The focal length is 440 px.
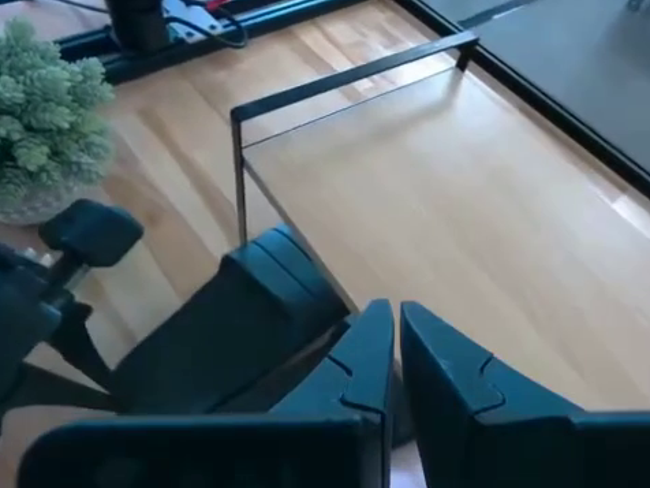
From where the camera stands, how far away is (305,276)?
365mm

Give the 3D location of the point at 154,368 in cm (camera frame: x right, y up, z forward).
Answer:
(-12.0, -8.8, 32.9)

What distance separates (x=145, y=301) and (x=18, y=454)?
130mm

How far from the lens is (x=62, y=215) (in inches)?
11.57

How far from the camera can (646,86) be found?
2.182 metres

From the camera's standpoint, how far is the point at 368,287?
0.791 feet

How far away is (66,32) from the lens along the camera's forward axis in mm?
563

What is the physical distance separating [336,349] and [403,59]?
27.0 centimetres

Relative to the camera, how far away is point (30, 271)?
0.783 ft

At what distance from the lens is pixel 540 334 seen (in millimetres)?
232

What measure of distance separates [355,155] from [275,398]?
0.595 ft

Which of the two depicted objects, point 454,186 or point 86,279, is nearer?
point 454,186

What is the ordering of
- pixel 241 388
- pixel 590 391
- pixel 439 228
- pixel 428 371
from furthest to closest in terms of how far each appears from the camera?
1. pixel 241 388
2. pixel 439 228
3. pixel 590 391
4. pixel 428 371

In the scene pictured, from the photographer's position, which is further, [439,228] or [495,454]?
[439,228]

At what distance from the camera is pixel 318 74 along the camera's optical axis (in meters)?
0.570

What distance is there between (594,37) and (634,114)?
63.5 cm

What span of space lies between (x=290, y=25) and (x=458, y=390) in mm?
651

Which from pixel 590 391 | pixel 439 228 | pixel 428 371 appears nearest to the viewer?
pixel 428 371

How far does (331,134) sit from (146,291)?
212mm

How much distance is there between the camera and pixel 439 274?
24.9 cm

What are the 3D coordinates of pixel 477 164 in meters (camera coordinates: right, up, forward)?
(0.105, 0.054, 0.299)

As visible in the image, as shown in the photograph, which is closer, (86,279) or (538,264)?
(538,264)

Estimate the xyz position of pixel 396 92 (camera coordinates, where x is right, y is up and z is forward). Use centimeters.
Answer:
(5.4, 11.4, 33.3)
